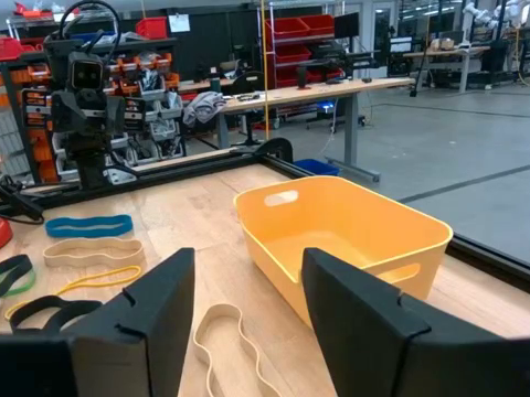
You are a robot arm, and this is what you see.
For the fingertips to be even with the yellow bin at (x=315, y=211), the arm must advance 33.4 centimeters.
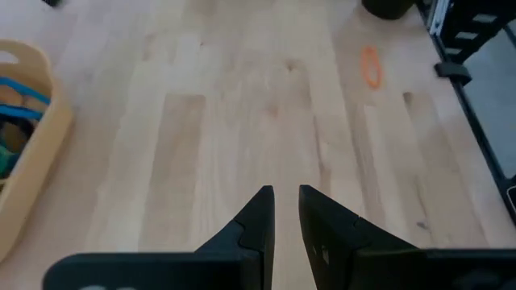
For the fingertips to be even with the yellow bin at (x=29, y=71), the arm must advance 17.1 centimeters.
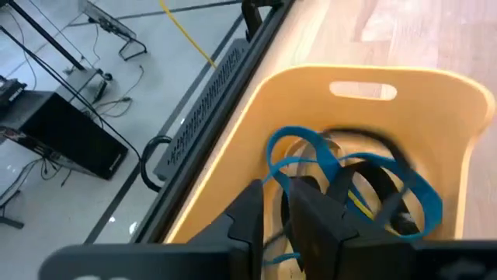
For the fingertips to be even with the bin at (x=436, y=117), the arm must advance 6.7 centimeters.
